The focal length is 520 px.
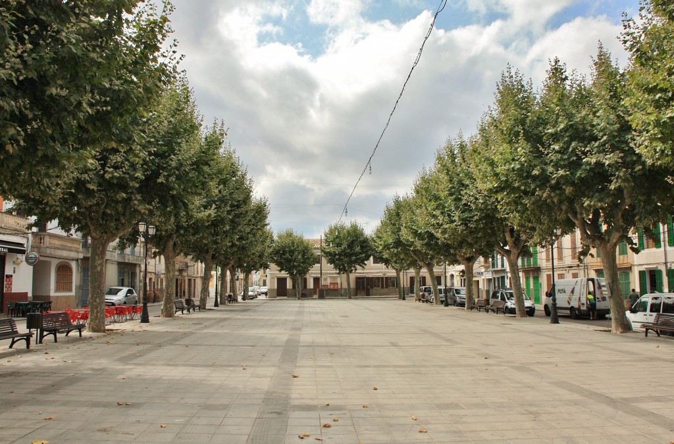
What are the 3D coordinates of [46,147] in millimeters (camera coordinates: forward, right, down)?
(7328, -4081, -1045)

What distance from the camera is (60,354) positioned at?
11.8 meters

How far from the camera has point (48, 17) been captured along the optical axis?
7.50 m

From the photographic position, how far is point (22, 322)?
22.3m

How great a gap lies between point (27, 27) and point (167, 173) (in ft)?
28.3

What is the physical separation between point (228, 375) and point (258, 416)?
2961mm

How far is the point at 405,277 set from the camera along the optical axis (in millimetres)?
76625

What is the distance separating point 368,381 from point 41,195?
7.10 meters

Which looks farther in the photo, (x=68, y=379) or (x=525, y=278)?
(x=525, y=278)

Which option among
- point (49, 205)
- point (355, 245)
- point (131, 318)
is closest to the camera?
point (49, 205)

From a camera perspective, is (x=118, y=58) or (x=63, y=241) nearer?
(x=118, y=58)

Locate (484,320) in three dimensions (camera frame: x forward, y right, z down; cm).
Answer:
(2414, 681, 457)

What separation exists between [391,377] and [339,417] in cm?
302

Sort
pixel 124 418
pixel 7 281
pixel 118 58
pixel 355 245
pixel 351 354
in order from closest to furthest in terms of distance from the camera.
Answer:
pixel 124 418, pixel 118 58, pixel 351 354, pixel 7 281, pixel 355 245

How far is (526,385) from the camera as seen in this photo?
8.68 metres

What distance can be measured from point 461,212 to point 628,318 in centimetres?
903

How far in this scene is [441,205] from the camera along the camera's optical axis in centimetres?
2827

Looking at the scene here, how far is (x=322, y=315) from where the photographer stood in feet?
94.3

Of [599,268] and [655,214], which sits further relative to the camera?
[599,268]

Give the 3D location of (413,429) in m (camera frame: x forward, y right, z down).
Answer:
(6.16, 0.91, 2.45)

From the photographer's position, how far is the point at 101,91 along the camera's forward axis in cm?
855

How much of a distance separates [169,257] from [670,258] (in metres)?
26.4

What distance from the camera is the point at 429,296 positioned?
164 ft
